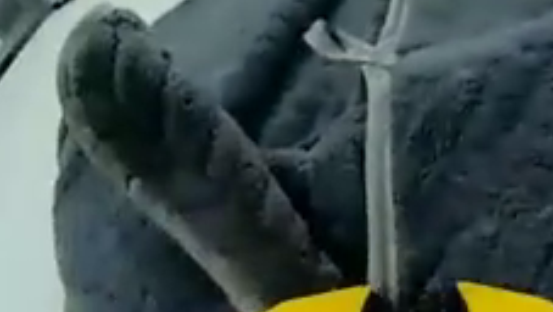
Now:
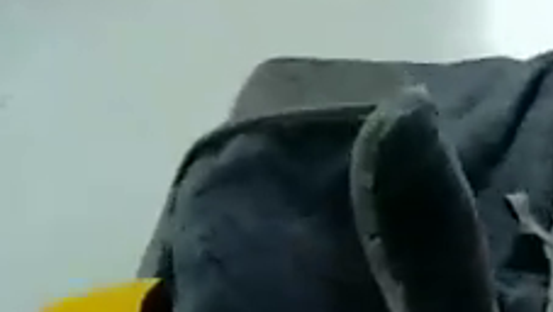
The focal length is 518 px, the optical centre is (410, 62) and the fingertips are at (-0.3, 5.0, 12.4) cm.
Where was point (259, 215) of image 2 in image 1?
[92, 205]
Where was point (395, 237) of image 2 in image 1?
[145, 173]
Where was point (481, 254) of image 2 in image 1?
[222, 137]
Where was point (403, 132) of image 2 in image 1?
[86, 67]
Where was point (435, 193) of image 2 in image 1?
[148, 114]
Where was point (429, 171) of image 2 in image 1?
[129, 95]
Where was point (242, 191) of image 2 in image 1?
[78, 190]
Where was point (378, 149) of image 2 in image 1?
[80, 100]
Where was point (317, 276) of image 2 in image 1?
[137, 236]
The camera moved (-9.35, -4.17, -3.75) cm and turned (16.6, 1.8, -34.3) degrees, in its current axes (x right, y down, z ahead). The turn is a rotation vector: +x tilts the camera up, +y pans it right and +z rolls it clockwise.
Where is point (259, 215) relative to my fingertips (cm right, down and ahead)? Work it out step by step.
Same point in image 1: (92, 205)
Lens distortion: too large to triangulate
Estimated depth ≈ 19.3 cm
Right of the camera ≈ -6.0 cm
Down from the camera ≈ 6.1 cm
Offset = (right, down, depth) - fingertips = (-6.0, 6.1, 19.3) - (-0.3, 5.0, 12.4) = (-5.7, 1.1, 6.9) cm
Between the fingers? no
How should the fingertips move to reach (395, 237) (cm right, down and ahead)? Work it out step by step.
Same point in image 1: (145, 173)
Lens distortion: too large to triangulate
Estimated depth ≈ 16.4 cm
Right of the camera ≈ -0.5 cm
Down from the camera ≈ 5.8 cm
Offset = (right, down, depth) - fingertips = (-0.5, 5.8, 16.4) - (-0.3, 5.0, 12.4) = (-0.2, 0.8, 4.0) cm
Between the fingers? no
